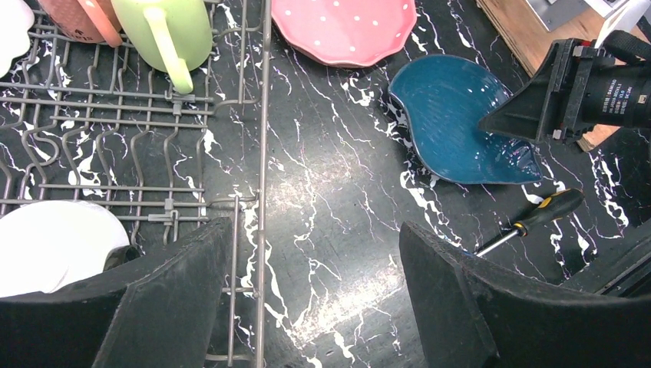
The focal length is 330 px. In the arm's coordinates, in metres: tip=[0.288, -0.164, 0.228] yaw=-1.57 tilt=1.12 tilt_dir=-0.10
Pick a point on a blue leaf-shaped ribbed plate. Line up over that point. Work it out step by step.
Blue leaf-shaped ribbed plate: at (446, 91)
Where the gripper would land: (275, 249)
Gap right in the image ≈ 0.203 m
Gap up in the image ≈ 0.196 m
Image right, in the arm's axes = (cos(yaw), sin(yaw)) = (cos(-1.57), sin(-1.57)) = (0.001, -1.000)
Image up, in the arm's axes = (-sin(yaw), cos(yaw)) = (1.000, 0.001)
Move = gap right × image right + gap up × image up = 0.203 × (0.001, -1.000) + 0.196 × (1.000, 0.001) = (0.196, -0.203) m
New position = tip + move = (0.288, -0.164) + (0.196, -0.203) = (0.484, -0.367) m
Length of the move = √(0.196² + (-0.203)²) = 0.282 m
Lined up already (within 0.02 m)? 0.282 ≥ 0.02, so no
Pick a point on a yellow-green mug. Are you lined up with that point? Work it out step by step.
Yellow-green mug: at (166, 24)
Where the gripper would land: (275, 249)
Gap right in the image ≈ -0.107 m
Gap up in the image ≈ 0.179 m
Image right, in the arm's axes = (cos(yaw), sin(yaw)) = (cos(-1.57), sin(-1.57)) = (0.001, -1.000)
Image up, in the arm's axes = (-sin(yaw), cos(yaw)) = (1.000, 0.001)
Move = gap right × image right + gap up × image up = -0.107 × (0.001, -1.000) + 0.179 × (1.000, 0.001) = (0.179, 0.107) m
New position = tip + move = (0.288, -0.164) + (0.179, 0.107) = (0.467, -0.057) m
Length of the move = √(0.179² + 0.107²) = 0.209 m
Lined up (within 0.02 m)? 0.209 ≥ 0.02, so no
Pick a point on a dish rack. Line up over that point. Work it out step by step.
Dish rack: at (80, 107)
Where the gripper would land: (275, 249)
Gap right in the image ≈ -0.206 m
Gap up in the image ≈ 0.140 m
Image right, in the arm's axes = (cos(yaw), sin(yaw)) = (cos(-1.57), sin(-1.57)) = (0.001, -1.000)
Image up, in the arm's axes = (-sin(yaw), cos(yaw)) = (1.000, 0.001)
Move = gap right × image right + gap up × image up = -0.206 × (0.001, -1.000) + 0.140 × (1.000, 0.001) = (0.140, 0.206) m
New position = tip + move = (0.288, -0.164) + (0.140, 0.206) = (0.428, 0.042) m
Length of the move = √(0.140² + 0.206²) = 0.249 m
Lined up already (within 0.02 m)? 0.249 ≥ 0.02, so no
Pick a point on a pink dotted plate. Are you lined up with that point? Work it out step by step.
Pink dotted plate: at (346, 32)
Where the gripper would land: (275, 249)
Gap right in the image ≈ 0.076 m
Gap up in the image ≈ 0.266 m
Image right, in the arm's axes = (cos(yaw), sin(yaw)) = (cos(-1.57), sin(-1.57)) = (0.001, -1.000)
Image up, in the arm's axes = (-sin(yaw), cos(yaw)) = (1.000, 0.001)
Move = gap right × image right + gap up × image up = 0.076 × (0.001, -1.000) + 0.266 × (1.000, 0.001) = (0.266, -0.076) m
New position = tip + move = (0.288, -0.164) + (0.266, -0.076) = (0.554, -0.240) m
Length of the move = √(0.266² + (-0.076)²) = 0.277 m
Lined up (within 0.02 m)? 0.277 ≥ 0.02, so no
